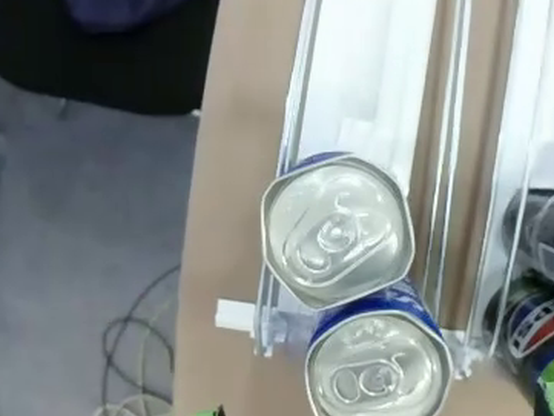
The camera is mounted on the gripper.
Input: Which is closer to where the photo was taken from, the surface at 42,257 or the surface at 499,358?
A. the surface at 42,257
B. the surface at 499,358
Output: B
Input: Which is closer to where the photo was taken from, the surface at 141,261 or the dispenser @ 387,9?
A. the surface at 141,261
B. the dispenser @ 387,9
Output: B
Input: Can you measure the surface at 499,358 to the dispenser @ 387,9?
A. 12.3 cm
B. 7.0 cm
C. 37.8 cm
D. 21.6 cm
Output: D
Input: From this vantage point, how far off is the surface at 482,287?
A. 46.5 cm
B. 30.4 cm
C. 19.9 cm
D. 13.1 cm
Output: B
